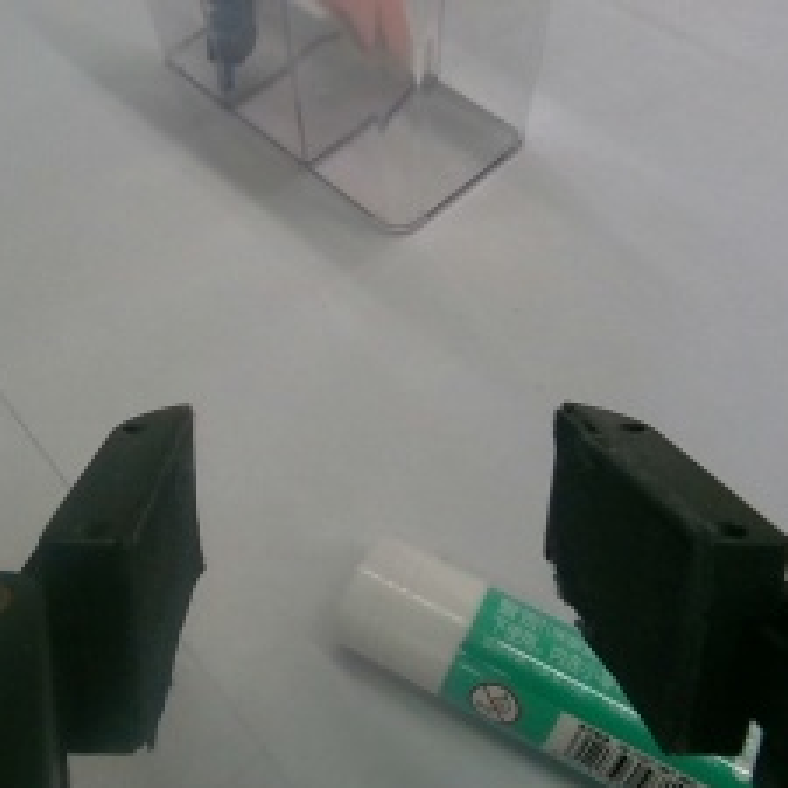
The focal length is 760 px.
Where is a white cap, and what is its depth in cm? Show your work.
Pixel: (408, 607)
Endpoints: (353, 585), (462, 640)
Apparent size = √((462 − 353)² + (640 − 585)²) = 122 px
True size ≈ 2.4 cm
Distance = focal length × true size ÷ apparent size = 760 × 2.4 ÷ 122 = 15.0 cm
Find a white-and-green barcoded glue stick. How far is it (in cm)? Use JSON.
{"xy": [453, 635], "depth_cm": 15.1}
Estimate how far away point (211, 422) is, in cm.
20.5
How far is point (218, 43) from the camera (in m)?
0.232
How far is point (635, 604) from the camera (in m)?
0.082
